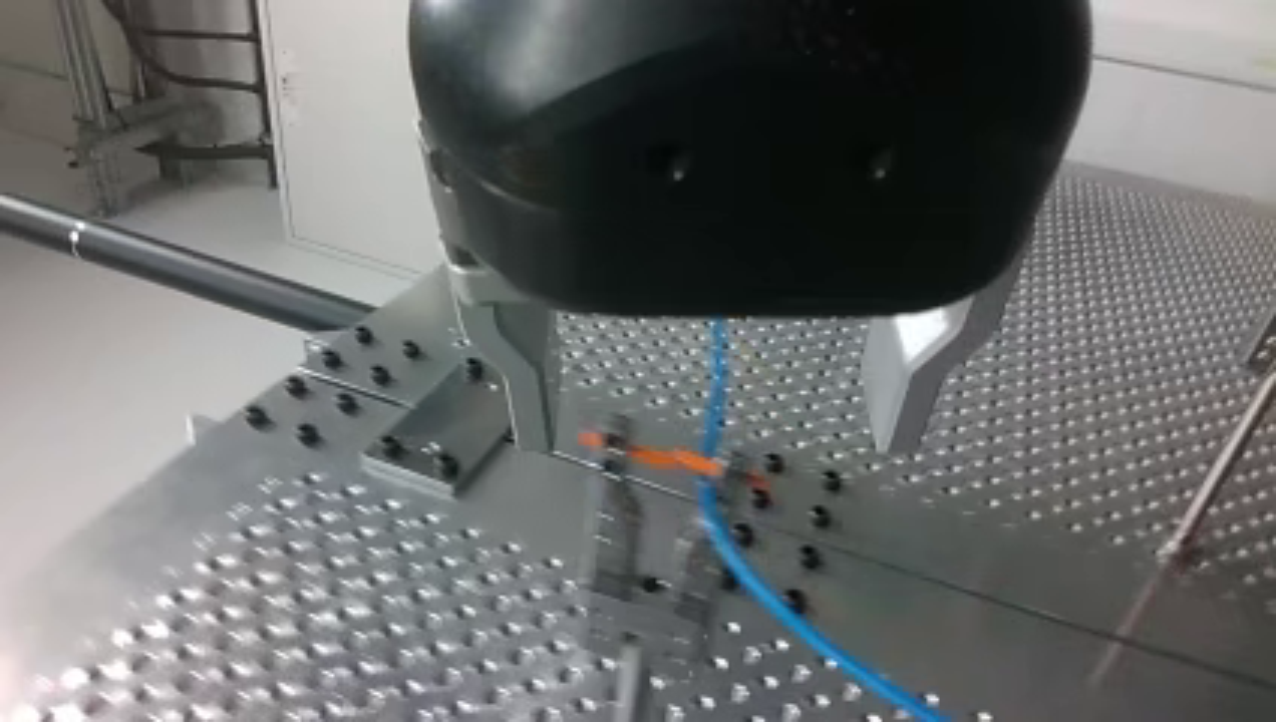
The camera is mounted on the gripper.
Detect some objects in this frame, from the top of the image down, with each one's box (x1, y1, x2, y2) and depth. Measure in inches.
1. black pipe: [0, 196, 373, 331], 24.1 in
2. metal rod: [1159, 373, 1276, 560], 17.4 in

